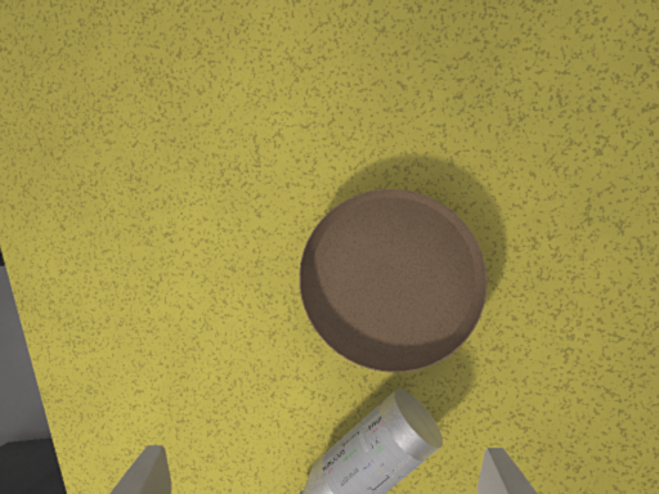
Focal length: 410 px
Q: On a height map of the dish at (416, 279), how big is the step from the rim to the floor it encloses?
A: Approx. 1.6cm.
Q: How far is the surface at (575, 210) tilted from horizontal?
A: Approx. 0°.
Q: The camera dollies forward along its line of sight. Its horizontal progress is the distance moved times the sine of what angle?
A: Approx. 14°.
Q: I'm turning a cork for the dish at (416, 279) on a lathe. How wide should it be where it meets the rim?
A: Approx. 13.1cm.
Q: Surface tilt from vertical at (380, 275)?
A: Approx. 90°.
